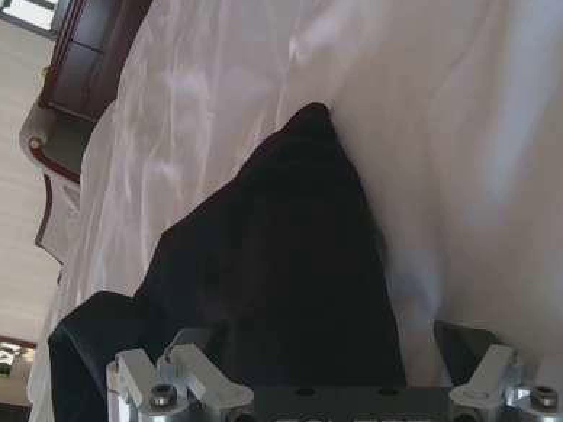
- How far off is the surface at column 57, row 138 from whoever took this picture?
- approx. 3050 mm
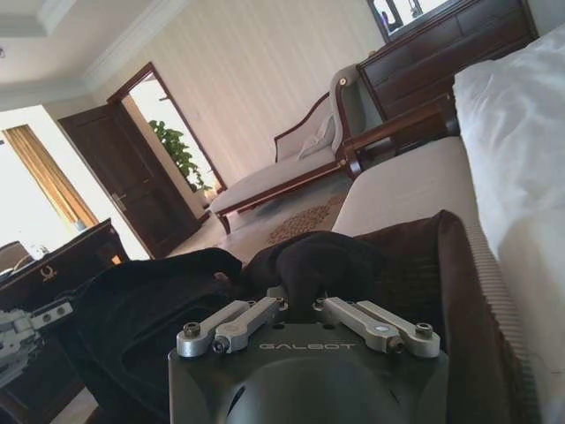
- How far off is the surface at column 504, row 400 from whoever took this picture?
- approx. 202 mm
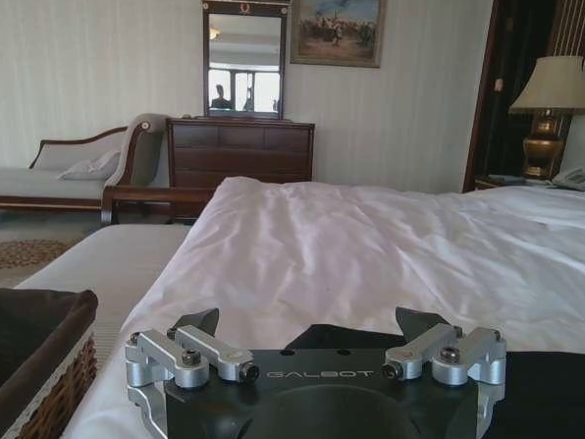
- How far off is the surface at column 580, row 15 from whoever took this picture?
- approx. 2446 mm
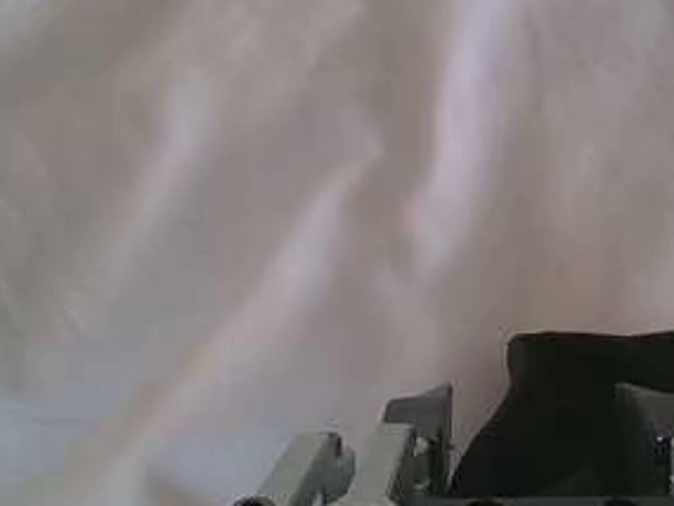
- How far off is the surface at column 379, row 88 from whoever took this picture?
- approx. 356 mm
